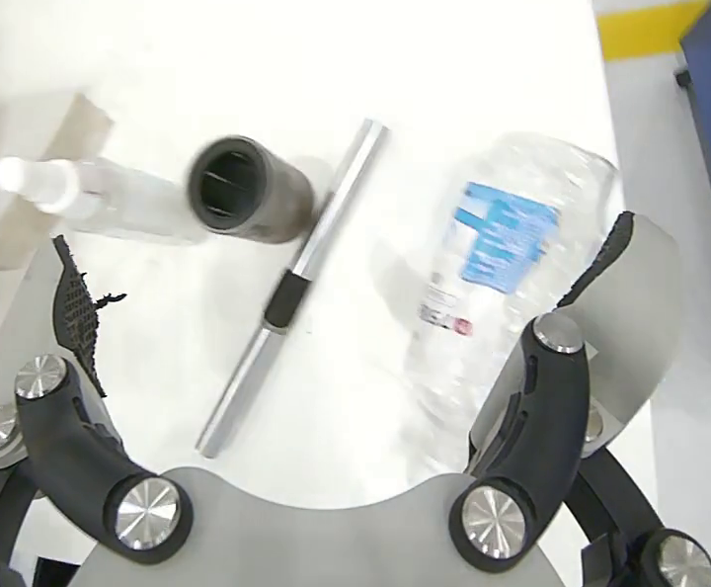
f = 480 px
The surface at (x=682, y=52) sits 0.819 metres from the camera.
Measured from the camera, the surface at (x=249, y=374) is 0.293 metres away.
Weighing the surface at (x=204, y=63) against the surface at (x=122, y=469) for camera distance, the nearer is the surface at (x=122, y=469).
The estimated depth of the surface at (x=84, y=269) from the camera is 0.334 metres.
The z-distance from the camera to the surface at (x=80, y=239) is 0.335 metres.
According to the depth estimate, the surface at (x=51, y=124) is 0.342 metres from the camera.
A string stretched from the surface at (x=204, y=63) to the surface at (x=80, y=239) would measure 0.156 metres.
